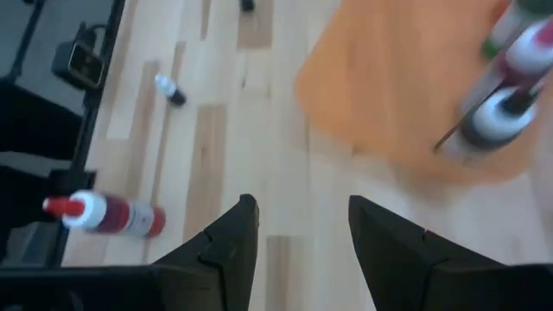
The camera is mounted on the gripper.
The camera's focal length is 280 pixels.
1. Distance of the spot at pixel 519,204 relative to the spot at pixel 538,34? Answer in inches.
5.6 inches
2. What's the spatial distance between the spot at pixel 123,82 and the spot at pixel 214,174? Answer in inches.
7.6 inches
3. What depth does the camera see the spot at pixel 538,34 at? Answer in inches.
7.4 inches
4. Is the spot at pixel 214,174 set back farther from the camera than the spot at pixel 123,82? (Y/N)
N
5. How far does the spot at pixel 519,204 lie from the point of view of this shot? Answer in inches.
9.8 inches
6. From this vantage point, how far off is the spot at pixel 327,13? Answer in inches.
13.8 inches
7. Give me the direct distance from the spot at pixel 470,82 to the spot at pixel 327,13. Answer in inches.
7.2 inches
